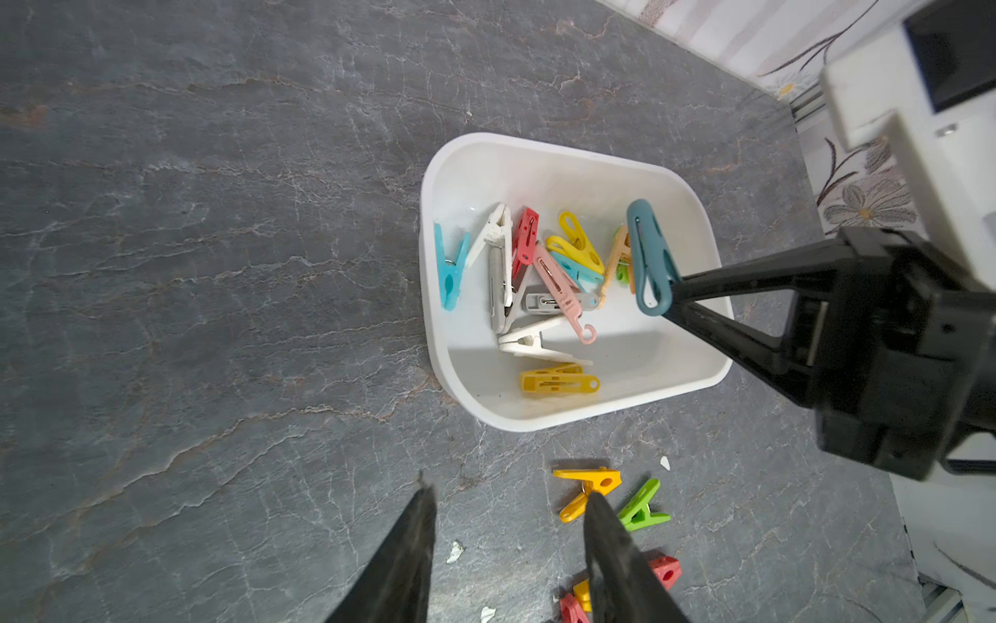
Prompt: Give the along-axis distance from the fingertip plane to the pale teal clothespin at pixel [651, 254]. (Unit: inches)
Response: 4.2 inches.

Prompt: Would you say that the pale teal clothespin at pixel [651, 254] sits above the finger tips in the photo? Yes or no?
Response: Yes.

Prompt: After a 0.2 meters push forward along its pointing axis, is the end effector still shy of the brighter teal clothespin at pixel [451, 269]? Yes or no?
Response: No.

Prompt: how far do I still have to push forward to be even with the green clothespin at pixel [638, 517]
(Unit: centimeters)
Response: 10.9 centimeters.

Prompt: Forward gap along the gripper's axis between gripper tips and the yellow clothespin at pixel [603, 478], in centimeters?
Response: 11.2 centimeters.

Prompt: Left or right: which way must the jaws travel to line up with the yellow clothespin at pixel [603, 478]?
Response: Right.

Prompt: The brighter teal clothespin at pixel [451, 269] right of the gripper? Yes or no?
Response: No.

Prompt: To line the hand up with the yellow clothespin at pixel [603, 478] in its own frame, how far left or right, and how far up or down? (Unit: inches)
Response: 2.8 inches right, then 5.1 inches down.

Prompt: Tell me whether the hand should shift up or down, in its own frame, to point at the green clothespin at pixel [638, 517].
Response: Down.

